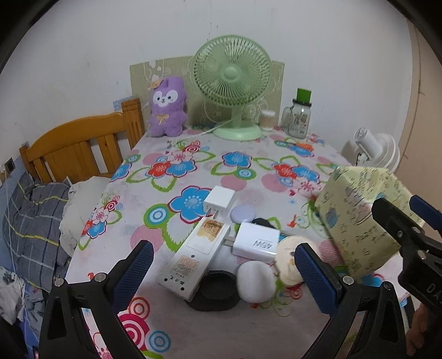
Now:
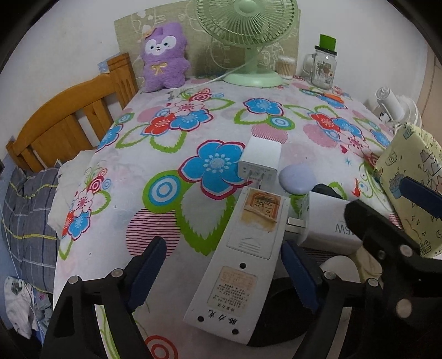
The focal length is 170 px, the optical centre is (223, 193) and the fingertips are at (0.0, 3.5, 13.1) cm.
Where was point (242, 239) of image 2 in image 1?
[195, 243]
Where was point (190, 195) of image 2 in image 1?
[173, 220]
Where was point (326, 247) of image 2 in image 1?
[250, 255]
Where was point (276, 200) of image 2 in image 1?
[220, 225]
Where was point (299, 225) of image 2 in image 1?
[232, 240]
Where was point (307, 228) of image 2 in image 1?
[234, 242]
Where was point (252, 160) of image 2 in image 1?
[211, 201]
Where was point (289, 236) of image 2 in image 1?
[228, 248]
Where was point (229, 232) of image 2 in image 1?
[189, 239]
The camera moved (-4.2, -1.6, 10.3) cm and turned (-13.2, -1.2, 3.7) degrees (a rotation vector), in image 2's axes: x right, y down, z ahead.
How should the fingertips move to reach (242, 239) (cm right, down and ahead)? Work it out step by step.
Match in image 1: (195, 243)
Lens distortion: small
Without the rotation = (195, 243) rotated by (13.2, 1.2, -3.7) degrees = (202, 204)
Disparity in x = 202 − 242 = -40 px
Pixels from centre = 202 − 223 = -21 px
Depth = (focal length × move right − pixels from centre × move ahead) / disparity = (170 × (-4.2) − (-21) × 10.3) / (-40) = (-714 − (-216.3)) / (-40) = -497.7 / (-40) = 12.4 cm
Right of the camera ≈ 1.5 cm
Down from the camera ≈ 3.5 cm
From the fingertips = (right, down, depth) − fingertips = (1.5, 3.5, 12.4) − (0.0, 3.5, 13.1) = (1.5, 0.0, -0.7) cm
Between the fingers? yes
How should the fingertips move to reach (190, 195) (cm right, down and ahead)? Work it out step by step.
Match in image 1: (173, 220)
Lens distortion: too large to triangulate
Depth by eye ≈ 16.8 cm
Right of the camera = (x − centre x) × depth / focal length = (190 − 223) × 16.8 / 170 = -3.3 cm
Down from the camera = (y − centre y) × depth / focal length = (195 − 193) × 16.8 / 170 = 0.2 cm
From the fingertips = (right, down, depth) − fingertips = (-3.3, 0.2, 16.8) − (0.0, 3.5, 13.1) = (-3.3, -3.3, 3.7) cm
Between the fingers? no
